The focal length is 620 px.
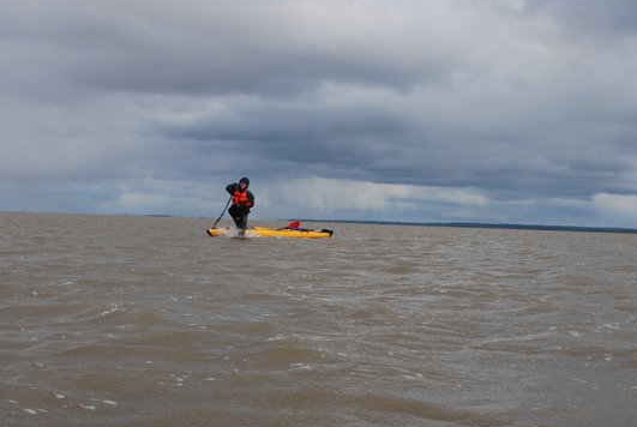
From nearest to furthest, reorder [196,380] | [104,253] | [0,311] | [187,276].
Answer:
[196,380], [0,311], [187,276], [104,253]

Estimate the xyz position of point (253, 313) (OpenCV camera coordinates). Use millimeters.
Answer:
(-1075, 1669, 10249)

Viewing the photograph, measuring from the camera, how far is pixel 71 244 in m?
26.5

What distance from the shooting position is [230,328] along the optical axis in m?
8.99

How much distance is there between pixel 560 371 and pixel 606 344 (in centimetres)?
199

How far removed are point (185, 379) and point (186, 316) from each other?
3426 mm

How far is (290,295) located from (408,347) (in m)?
4.46

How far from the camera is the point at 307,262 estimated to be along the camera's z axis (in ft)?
69.0

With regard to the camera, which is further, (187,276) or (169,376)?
(187,276)

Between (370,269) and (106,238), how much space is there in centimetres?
1964

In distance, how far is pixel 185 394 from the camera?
589 cm

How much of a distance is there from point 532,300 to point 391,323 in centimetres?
467

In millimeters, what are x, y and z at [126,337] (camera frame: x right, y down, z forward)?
(-2508, 1628, 8035)

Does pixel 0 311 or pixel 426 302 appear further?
pixel 426 302

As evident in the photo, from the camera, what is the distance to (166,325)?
889 centimetres

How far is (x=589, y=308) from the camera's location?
12.3m

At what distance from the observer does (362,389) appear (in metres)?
6.26

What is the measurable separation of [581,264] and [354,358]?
20258mm

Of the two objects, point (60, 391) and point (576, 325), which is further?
point (576, 325)

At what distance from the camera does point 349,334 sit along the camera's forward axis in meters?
8.92

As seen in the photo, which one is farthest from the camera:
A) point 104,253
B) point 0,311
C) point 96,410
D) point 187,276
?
point 104,253

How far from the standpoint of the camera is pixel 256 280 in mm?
14980

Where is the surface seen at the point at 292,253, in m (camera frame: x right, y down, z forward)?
(-1.08, 1.65, 25.21)
